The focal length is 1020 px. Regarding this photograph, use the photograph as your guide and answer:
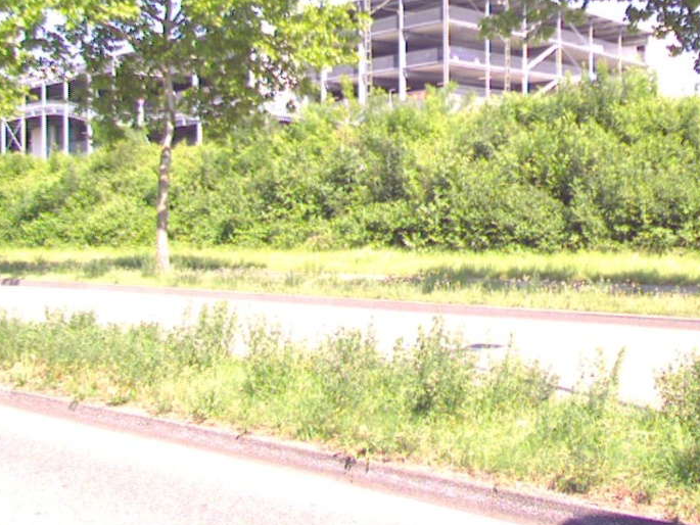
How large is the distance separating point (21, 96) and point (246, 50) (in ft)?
56.8

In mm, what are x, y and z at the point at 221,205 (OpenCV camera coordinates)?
(-5374, -2438, 44292)

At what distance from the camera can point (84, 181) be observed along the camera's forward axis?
5619 centimetres

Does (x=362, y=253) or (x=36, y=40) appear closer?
(x=36, y=40)

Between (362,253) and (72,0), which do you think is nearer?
(72,0)

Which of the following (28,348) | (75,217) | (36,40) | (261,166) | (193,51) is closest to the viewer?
(28,348)

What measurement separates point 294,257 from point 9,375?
26.9 meters

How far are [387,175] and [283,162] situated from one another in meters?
6.71

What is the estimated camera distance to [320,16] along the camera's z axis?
2368 cm

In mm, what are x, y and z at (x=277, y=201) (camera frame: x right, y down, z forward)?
(-2764, -2400, 40634)

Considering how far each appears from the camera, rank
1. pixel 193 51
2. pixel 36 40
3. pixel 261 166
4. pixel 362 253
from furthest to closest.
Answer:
1. pixel 261 166
2. pixel 362 253
3. pixel 36 40
4. pixel 193 51

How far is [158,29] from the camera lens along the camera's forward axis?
90.3 feet

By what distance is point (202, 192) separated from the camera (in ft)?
156

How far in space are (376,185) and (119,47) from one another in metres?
14.0

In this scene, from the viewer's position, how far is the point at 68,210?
51.5 meters

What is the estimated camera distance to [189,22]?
80.5 ft

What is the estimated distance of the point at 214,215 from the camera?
42.5 metres

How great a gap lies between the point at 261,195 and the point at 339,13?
21.3 m

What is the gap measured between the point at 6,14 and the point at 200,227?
16.9 m

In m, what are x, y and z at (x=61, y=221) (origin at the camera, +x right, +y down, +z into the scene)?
(-13.77, -2.07, 50.93)

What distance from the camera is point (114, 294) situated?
74.2ft

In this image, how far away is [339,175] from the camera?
3909 cm

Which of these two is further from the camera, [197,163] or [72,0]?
[197,163]
